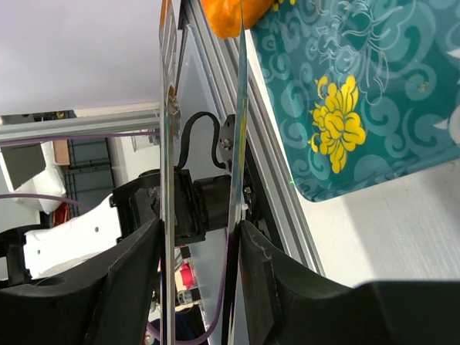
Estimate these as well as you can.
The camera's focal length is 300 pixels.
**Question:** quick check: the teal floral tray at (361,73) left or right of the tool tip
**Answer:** Should be right.

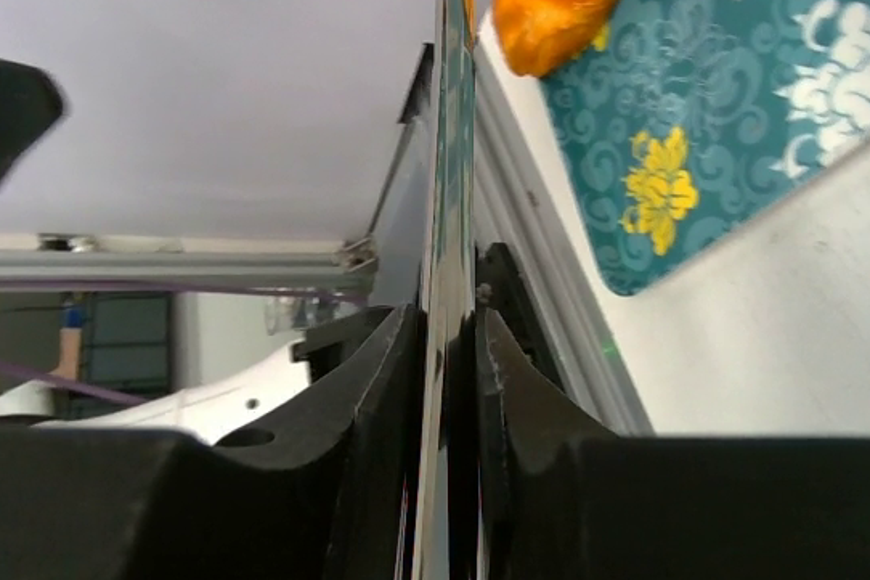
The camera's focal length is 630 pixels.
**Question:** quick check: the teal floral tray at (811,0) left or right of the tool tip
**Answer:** Should be right.

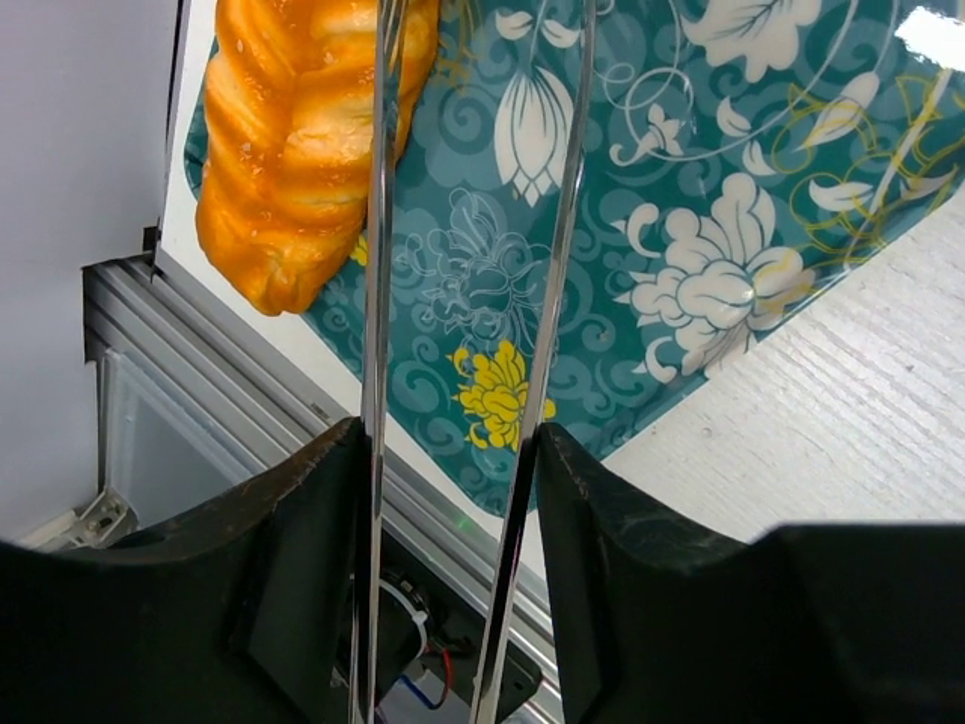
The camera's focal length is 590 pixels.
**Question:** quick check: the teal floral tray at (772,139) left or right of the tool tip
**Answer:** Should be right.

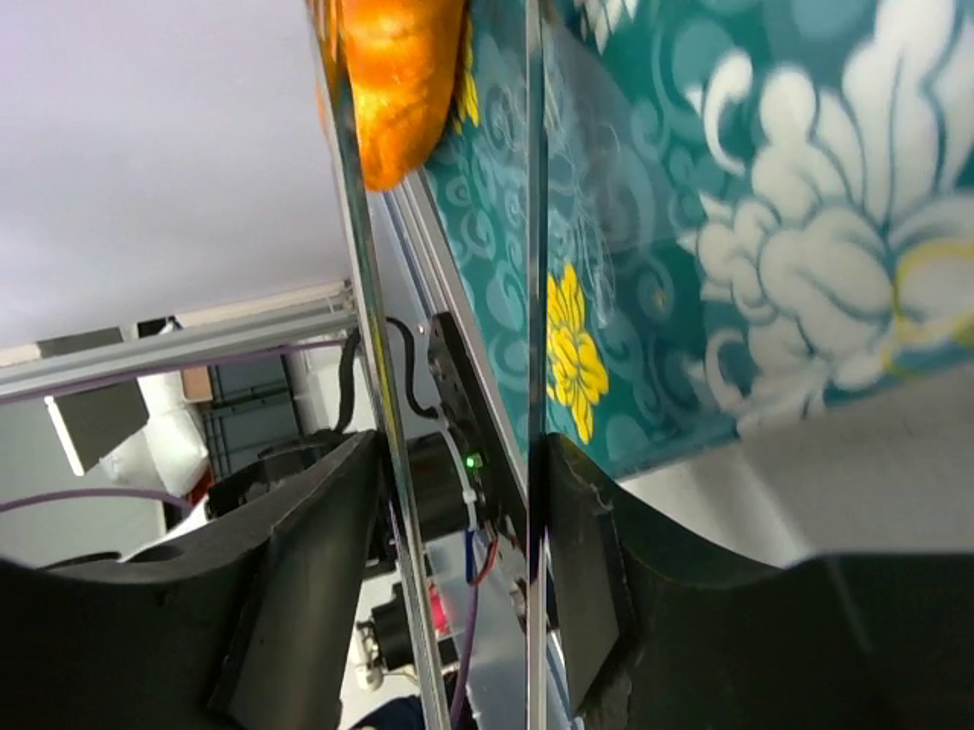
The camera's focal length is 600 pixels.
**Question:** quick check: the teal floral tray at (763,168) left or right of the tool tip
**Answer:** Should be right.

